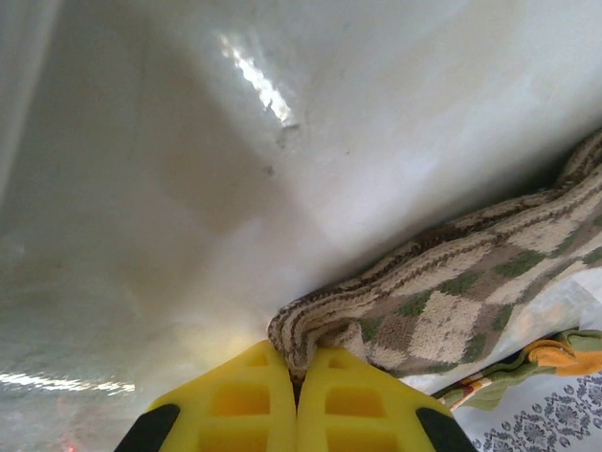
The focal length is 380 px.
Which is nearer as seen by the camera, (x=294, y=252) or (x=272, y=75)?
(x=272, y=75)

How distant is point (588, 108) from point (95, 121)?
3.70 inches

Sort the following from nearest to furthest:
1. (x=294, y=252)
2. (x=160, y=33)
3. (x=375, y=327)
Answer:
1. (x=160, y=33)
2. (x=294, y=252)
3. (x=375, y=327)

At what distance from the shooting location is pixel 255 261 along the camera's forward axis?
6.9cm

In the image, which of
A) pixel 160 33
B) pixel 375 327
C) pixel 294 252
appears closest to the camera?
pixel 160 33

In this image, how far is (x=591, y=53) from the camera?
0.222 ft

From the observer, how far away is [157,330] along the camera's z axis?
71 mm

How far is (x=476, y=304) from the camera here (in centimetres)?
10.6

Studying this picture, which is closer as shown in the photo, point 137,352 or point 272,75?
point 272,75

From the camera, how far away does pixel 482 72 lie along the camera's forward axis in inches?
2.32

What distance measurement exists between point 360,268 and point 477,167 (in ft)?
0.109

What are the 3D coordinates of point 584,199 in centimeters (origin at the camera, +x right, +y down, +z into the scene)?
(6.7, -0.6, 8.9)

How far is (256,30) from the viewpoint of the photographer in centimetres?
4.0

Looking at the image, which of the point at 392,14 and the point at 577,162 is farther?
the point at 577,162

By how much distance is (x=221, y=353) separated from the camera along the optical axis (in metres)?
0.089

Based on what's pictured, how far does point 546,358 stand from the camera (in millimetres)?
317

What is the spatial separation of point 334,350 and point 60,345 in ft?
0.182

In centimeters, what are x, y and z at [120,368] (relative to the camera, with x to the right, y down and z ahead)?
(-3.7, 2.9, 7.5)

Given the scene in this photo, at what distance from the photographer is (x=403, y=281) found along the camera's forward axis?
0.087 meters

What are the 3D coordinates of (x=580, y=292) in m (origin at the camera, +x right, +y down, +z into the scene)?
(0.180, 0.043, 0.242)

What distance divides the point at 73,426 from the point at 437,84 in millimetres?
102

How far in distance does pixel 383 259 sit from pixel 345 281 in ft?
0.034

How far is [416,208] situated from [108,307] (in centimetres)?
6.1
